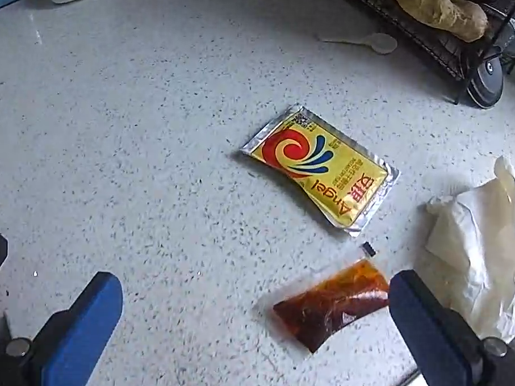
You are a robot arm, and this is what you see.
[request] Turn the image upside down: which of the yellow packet @ (319, 168) or the red sauce sachet @ (331, 304) would now appear lower?
[reply] the yellow packet
[request] Suppose something hits the yellow packet @ (319, 168) on the side opposite the crumpled tissue. Does the yellow packet @ (319, 168) move right or left in the image?
[reply] right
[request] If this photo were rotated 180 degrees, would the yellow packet @ (319, 168) end up to the left or right of the crumpled tissue?
[reply] right
